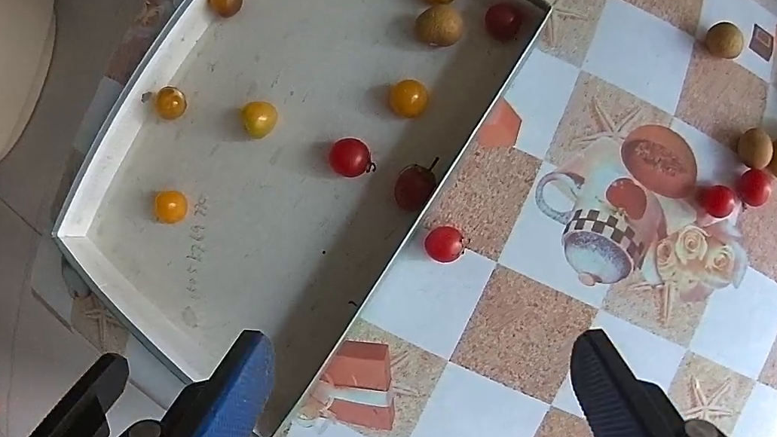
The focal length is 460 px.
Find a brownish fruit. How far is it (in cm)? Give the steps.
Location: (438, 27)
Opposite edges: (414, 25), (462, 25)
Size in pixels = 462 - 414 = 48 px
Actual size ≈ 2.7 cm
Depth = focal length · actual size / size in pixels = 460 · 2.7 / 48 = 25.9 cm
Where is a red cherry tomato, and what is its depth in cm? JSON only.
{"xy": [719, 197], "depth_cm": 23.0}
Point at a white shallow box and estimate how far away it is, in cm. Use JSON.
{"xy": [279, 248], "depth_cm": 25.9}
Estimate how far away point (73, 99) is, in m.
0.938
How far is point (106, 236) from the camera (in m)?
0.274
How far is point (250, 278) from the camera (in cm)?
25.9
